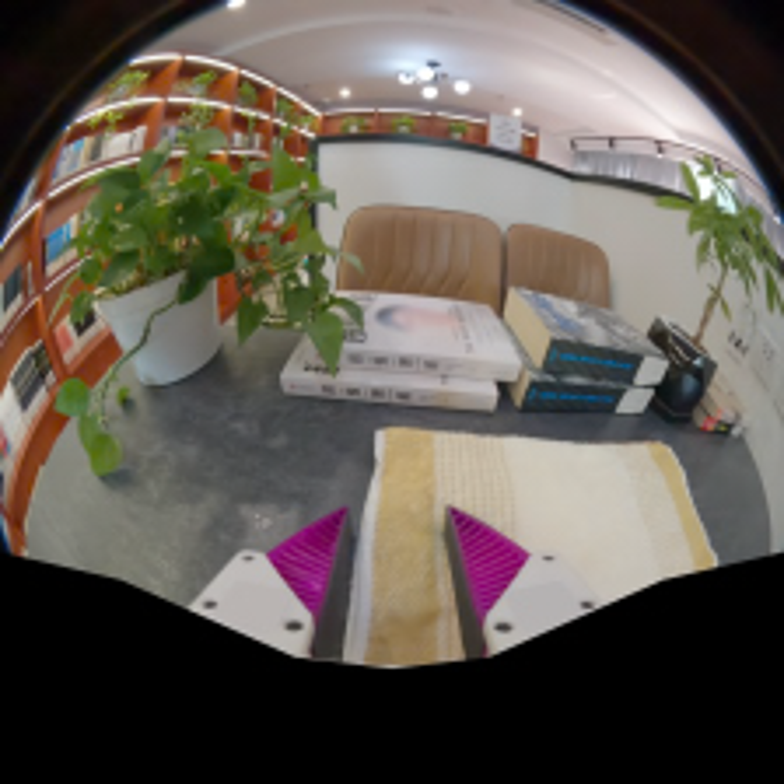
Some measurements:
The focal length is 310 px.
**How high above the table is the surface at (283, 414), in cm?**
It's 0.0 centimetres up.

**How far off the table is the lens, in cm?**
It's 19.5 centimetres up.

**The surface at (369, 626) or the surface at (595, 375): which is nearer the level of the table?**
It's the surface at (369, 626).

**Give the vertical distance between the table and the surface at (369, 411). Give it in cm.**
Its height is 0.0 centimetres.

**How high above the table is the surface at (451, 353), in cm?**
It's 4.8 centimetres up.

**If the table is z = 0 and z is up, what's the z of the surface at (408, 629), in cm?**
It's 1.8 centimetres up.

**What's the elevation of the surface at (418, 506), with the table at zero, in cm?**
Its height is 1.7 centimetres.

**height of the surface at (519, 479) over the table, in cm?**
It's 1.6 centimetres up.

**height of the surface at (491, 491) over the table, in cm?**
Its height is 1.6 centimetres.

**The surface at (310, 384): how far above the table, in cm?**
It's 1.6 centimetres up.

